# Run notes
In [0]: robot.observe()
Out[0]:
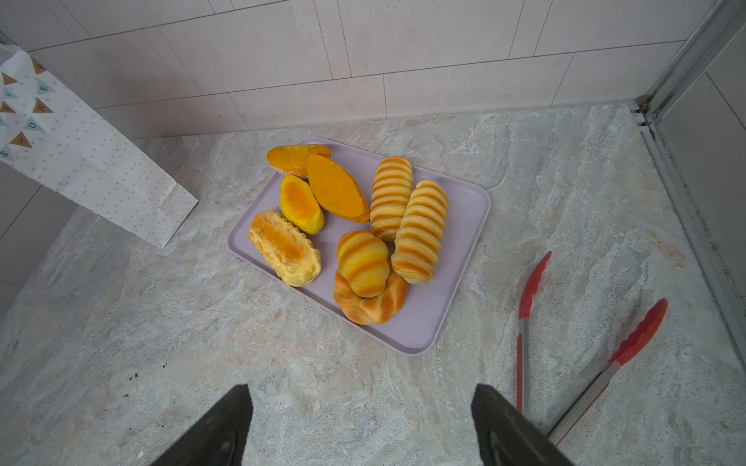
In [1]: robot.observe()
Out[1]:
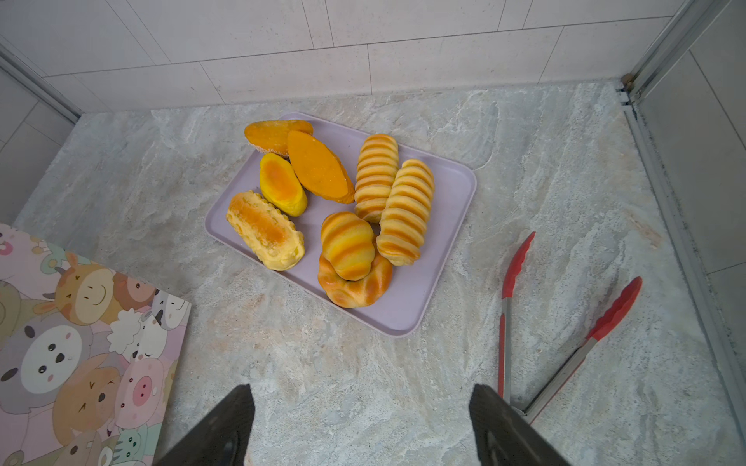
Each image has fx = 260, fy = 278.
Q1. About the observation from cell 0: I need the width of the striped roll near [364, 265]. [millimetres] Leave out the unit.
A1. 66

